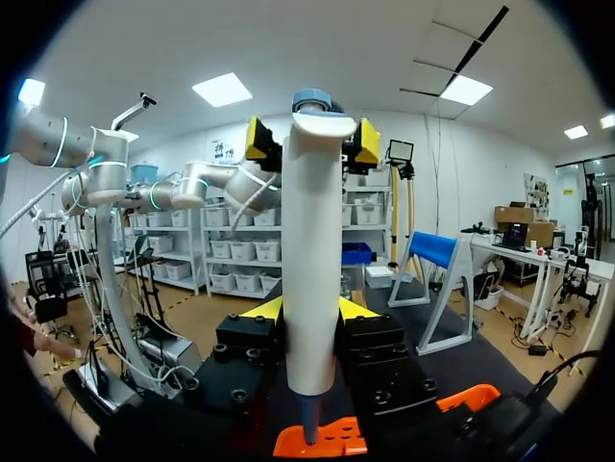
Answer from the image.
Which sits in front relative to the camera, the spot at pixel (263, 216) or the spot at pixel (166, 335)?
the spot at pixel (166, 335)
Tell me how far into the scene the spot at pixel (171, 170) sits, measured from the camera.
about 300 centimeters
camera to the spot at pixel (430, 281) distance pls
about 251 centimeters
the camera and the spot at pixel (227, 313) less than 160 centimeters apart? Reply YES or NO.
NO
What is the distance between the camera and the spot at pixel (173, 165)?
about 299 centimeters
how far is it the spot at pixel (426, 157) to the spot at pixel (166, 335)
about 348 centimeters
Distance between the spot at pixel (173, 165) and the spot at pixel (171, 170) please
about 11 centimeters
